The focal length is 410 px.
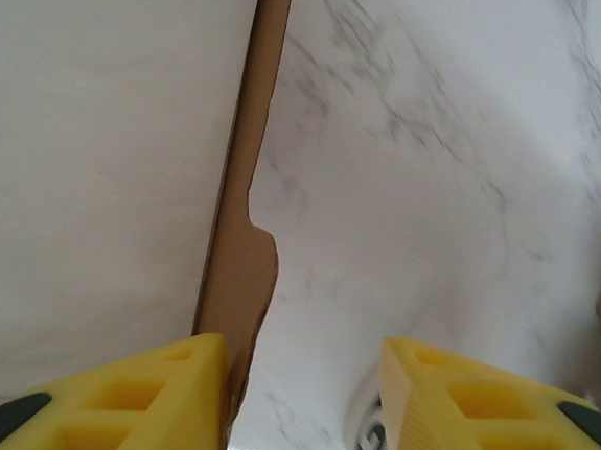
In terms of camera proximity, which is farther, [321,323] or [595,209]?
[595,209]

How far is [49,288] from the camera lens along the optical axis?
11.7cm

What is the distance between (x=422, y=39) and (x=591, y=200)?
0.428 ft

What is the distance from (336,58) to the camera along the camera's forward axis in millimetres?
142

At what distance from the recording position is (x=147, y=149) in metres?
0.12

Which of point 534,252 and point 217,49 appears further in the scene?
point 534,252

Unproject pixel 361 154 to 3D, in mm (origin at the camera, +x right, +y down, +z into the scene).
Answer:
(22, -26, 151)

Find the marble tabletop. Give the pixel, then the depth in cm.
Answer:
(418, 167), 16.2 cm

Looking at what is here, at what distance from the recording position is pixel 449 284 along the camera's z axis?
0.18 metres

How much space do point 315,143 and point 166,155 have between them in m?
0.05

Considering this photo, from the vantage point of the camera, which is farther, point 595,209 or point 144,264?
point 595,209

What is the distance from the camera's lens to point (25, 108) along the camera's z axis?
109mm

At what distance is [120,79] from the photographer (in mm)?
117

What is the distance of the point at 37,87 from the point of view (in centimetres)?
10.9

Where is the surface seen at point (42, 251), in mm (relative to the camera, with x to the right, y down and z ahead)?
(-73, 7, 114)

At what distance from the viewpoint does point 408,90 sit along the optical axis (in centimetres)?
15.5

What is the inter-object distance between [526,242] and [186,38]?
171mm

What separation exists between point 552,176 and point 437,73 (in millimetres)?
84
